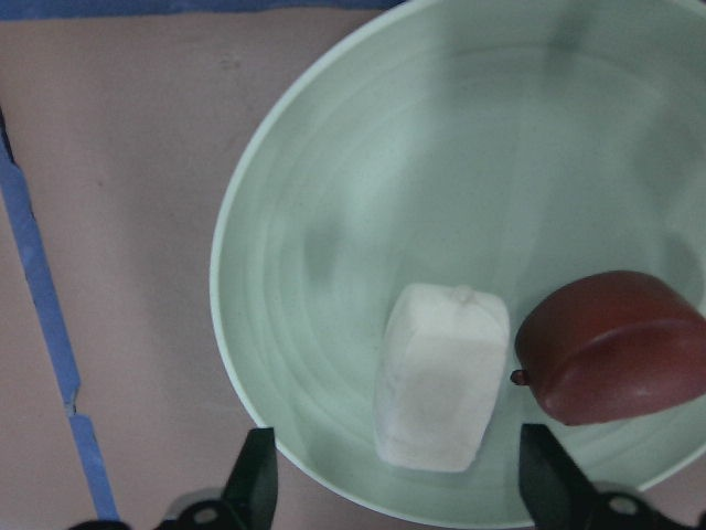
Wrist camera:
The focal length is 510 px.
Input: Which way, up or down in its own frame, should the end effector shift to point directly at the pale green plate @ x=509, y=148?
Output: Move up.
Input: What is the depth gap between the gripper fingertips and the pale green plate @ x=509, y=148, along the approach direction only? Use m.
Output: 0.022 m from the fingertips.
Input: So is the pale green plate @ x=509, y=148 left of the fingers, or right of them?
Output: From what I can see, right.
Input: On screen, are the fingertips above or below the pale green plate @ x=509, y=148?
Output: The fingertips appear below the pale green plate @ x=509, y=148 in the image.
